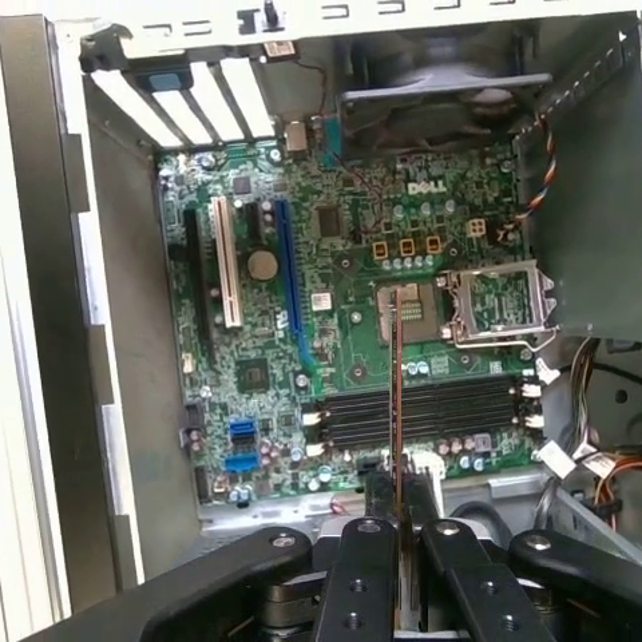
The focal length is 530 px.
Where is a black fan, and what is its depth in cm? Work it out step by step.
Pixel: (448, 90)
Edges: (342, 98), (549, 82)
Apparent span = sqrt((549 - 342)^2 + (98 - 82)^2) = 208 px
Real span ≈ 8.9 cm
Distance from the camera = focal length * real span / apparent span = 530 * 8.9 / 208 = 22.7 cm
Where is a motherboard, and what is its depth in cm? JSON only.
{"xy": [292, 246], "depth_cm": 35.8}
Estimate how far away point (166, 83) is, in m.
0.235
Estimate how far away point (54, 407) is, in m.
0.206
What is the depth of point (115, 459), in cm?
21.2
